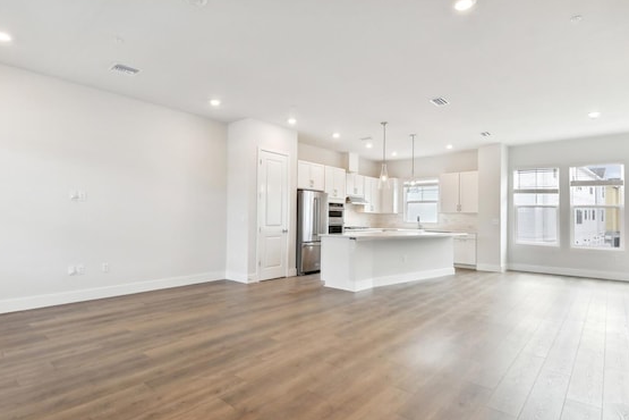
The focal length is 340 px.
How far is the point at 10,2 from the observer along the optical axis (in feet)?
9.48

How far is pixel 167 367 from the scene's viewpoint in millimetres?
2720

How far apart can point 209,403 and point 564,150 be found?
28.0 ft

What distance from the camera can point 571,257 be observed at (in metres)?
7.31

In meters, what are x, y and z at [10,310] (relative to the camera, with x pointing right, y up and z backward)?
(-3.71, -1.22, -4.16)

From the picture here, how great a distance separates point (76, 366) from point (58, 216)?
262 cm

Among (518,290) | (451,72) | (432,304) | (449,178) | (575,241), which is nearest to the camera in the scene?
(451,72)

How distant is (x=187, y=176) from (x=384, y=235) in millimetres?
3621

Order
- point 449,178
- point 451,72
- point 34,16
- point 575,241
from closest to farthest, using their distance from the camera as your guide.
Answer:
1. point 34,16
2. point 451,72
3. point 575,241
4. point 449,178

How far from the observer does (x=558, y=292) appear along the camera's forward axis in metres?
5.60

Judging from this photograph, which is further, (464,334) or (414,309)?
(414,309)

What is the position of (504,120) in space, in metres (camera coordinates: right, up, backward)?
(3.38, 1.58, -5.98)

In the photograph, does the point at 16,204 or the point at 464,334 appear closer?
the point at 464,334

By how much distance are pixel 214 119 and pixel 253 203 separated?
5.69 ft

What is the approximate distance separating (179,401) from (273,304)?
247 centimetres

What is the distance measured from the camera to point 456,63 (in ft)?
12.4

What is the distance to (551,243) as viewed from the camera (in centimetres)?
756

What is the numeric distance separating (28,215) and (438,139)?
23.8ft

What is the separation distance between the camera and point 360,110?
18.3 feet

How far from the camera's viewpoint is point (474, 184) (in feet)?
27.1

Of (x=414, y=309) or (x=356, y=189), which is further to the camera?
(x=356, y=189)

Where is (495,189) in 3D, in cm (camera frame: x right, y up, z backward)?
(420, 49, -781)

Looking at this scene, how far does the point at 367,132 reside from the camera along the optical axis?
23.0 feet
